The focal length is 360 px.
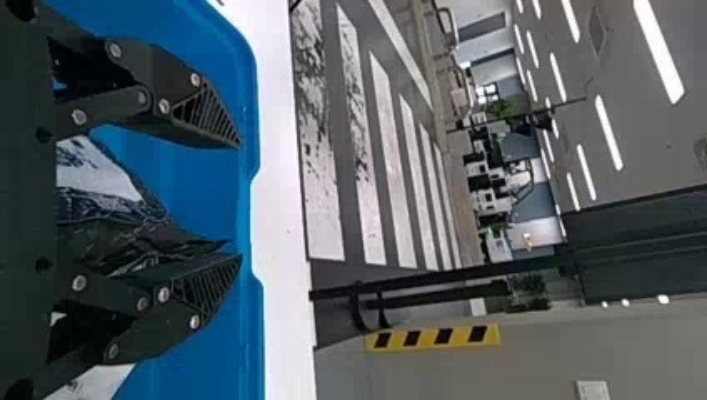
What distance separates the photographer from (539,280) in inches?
405.26

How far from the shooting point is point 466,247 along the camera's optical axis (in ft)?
22.309

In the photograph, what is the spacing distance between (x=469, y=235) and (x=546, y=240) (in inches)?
143.61

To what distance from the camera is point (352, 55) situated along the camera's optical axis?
321.4cm

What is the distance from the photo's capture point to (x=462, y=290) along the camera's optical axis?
209.3cm

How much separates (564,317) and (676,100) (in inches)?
116.70

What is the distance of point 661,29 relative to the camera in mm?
3498

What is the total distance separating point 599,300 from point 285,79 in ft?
4.433

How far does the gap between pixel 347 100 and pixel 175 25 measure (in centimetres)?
269.5

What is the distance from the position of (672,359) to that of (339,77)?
2.583m

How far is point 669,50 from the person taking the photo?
11.328ft

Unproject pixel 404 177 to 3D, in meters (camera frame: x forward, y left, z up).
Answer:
(3.991, -0.497, 0.230)

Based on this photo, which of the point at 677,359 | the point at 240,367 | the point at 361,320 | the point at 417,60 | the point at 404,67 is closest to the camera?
the point at 240,367

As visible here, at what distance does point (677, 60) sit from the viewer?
3367 mm

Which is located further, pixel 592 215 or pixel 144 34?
pixel 592 215

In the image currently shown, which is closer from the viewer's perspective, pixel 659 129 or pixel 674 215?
pixel 674 215

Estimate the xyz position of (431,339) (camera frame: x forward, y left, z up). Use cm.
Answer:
(210.5, -41.9, -82.2)

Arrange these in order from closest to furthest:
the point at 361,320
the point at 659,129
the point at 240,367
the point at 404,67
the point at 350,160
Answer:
the point at 240,367, the point at 361,320, the point at 350,160, the point at 659,129, the point at 404,67

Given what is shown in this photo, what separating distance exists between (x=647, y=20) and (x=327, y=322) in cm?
424.7

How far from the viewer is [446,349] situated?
2.048 m

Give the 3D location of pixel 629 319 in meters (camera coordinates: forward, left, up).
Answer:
(1.720, -1.296, -0.580)

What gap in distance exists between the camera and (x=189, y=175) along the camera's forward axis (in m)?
0.281

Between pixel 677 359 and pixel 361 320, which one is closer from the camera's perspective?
pixel 677 359
